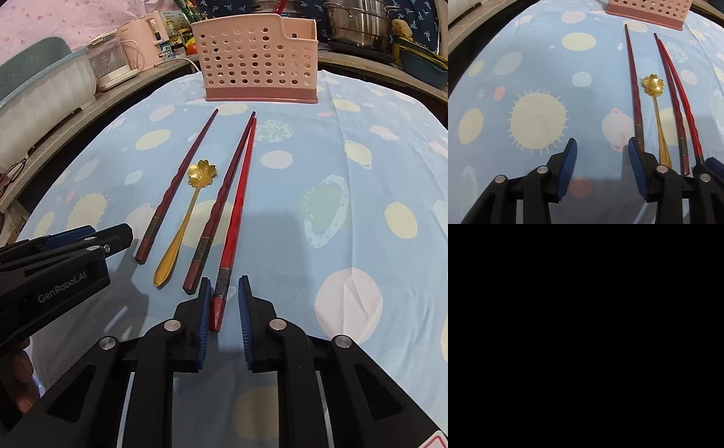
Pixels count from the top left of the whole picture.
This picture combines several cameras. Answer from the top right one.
Q1. Which is closer: the surface at 541,138, the surface at 678,186?
(a) the surface at 541,138 (b) the surface at 678,186
A1. b

Q2. What's the distance from my viewpoint to the spoon seen at 654,95?
(a) 7.9 cm (b) 15.9 cm (c) 3.9 cm (d) 1.9 cm
A2. b

Q3. In terms of distance from the camera, by what margin does the surface at 487,65 exceed the surface at 694,106?
(a) 2.6 cm (b) 4.1 cm
A3. b

Q4. How far back from the lens is the surface at 579,91?
(a) 16.4 cm (b) 8.4 cm
A4. a

Q5. camera to the surface at 671,140 distance pls
(a) 13.3 cm (b) 20.0 cm
A5. a

Q6. Is the surface at 587,30 less than 29 cm from the camera?
(a) No (b) Yes
A6. b

Q7. Estimate, in the real 3D scene, the distance from the spoon seen at 654,95 to the surface at 678,186.
(a) 19.5 cm (b) 50.6 cm (c) 12.1 cm (d) 31.4 cm
A7. c

